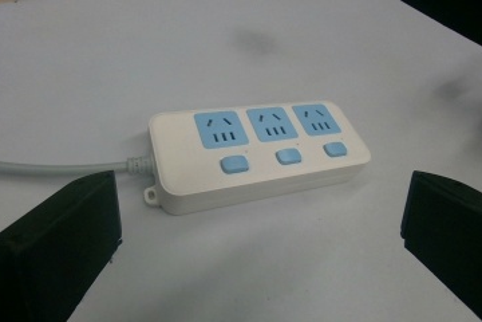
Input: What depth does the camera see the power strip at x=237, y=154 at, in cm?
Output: 20.4 cm, roughly.
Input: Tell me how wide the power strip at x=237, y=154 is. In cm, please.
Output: Around 7.3 cm, I'd say.
